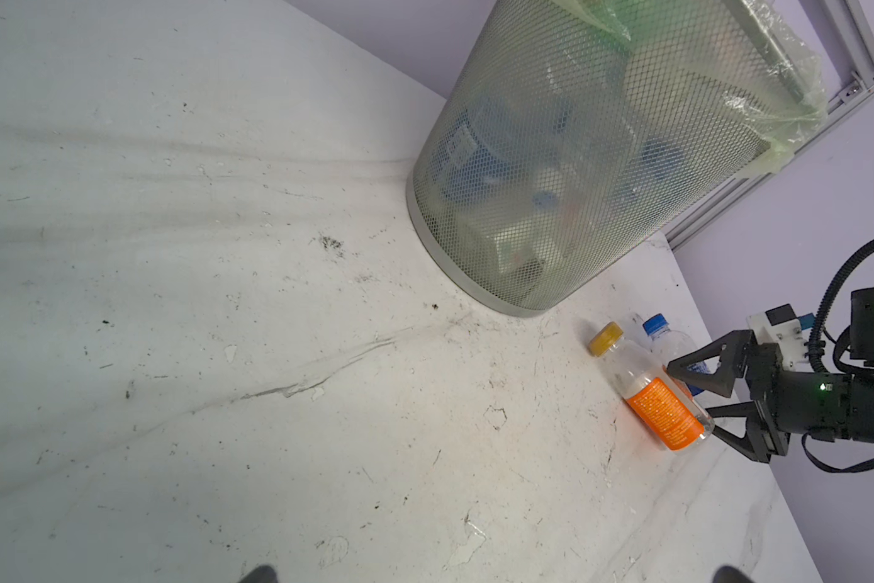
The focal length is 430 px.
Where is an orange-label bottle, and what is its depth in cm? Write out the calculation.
Position in the image: (655, 405)
Edge pixels: (643, 389), (691, 443)
Size in pixels = √((691 − 643)² + (443 − 389)²) = 72 px
Physical size ≈ 8.0 cm
Distance = focal length × physical size ÷ size in pixels = 430 × 8.0 ÷ 72 = 47.8 cm
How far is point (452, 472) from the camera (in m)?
0.319
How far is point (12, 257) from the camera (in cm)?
21.9
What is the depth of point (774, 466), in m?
0.742
